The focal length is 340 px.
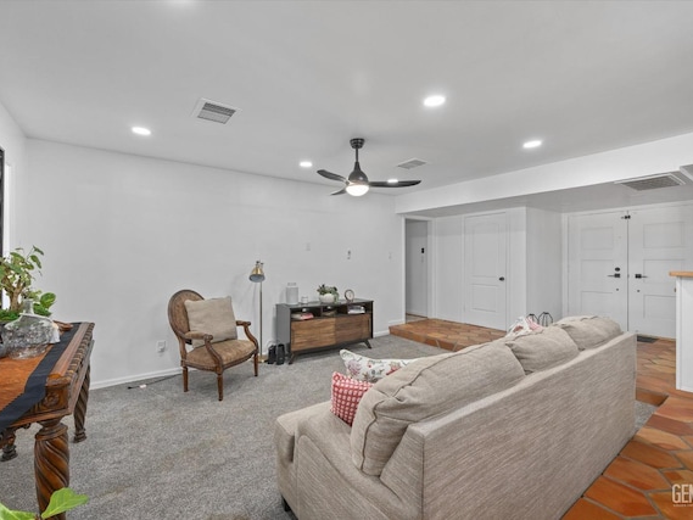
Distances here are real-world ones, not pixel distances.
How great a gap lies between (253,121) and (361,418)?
2.56m

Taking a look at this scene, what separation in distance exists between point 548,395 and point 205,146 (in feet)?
11.6

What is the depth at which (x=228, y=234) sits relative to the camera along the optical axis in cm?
429

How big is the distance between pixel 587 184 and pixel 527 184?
25.2 inches

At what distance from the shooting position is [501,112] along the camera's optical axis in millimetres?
2802

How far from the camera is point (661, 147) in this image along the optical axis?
3414 mm

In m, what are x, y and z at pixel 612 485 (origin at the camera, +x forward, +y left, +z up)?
(1.92, -1.44, -1.23)

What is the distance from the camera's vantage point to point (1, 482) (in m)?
1.92

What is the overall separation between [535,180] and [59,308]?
559cm

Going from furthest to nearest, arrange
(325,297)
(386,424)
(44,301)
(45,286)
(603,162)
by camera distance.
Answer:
(325,297) > (603,162) > (45,286) > (44,301) > (386,424)

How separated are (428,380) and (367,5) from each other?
1.70 m

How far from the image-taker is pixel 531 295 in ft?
17.9

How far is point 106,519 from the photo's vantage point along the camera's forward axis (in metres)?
1.69

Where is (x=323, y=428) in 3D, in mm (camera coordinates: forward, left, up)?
(1490, 106, -745)

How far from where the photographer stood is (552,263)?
5949 mm

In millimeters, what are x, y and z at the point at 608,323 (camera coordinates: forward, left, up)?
(2365, -1758, -427)

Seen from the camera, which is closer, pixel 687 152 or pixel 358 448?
pixel 358 448

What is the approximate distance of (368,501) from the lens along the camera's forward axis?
116 cm

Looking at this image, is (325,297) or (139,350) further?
(325,297)

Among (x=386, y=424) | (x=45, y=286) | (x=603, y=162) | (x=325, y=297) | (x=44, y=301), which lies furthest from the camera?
(x=325, y=297)

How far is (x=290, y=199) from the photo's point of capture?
4835mm

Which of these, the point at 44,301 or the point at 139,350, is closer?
the point at 44,301

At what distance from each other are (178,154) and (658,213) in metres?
6.69
